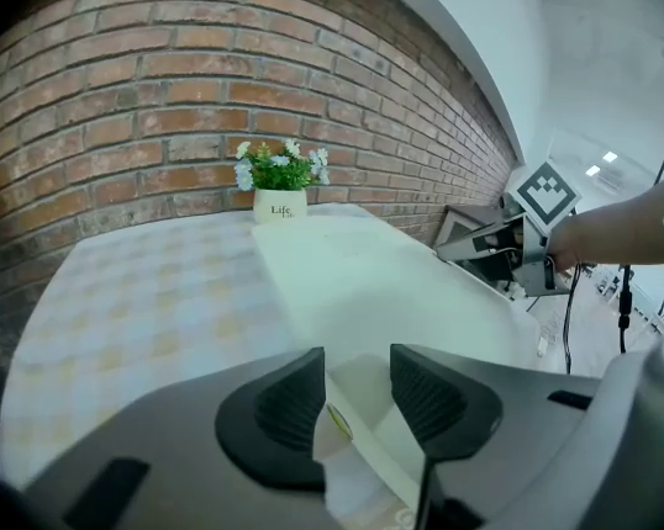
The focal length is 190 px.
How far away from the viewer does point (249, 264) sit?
28.0 cm.

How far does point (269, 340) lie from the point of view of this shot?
18.2 cm.

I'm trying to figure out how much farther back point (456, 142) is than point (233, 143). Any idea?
37.3 cm.

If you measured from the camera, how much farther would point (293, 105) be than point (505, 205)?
16.8 cm.

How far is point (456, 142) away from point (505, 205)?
85.3 cm.

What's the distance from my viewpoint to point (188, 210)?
36.6 cm.

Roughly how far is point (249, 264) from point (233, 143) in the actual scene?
28.2 cm.

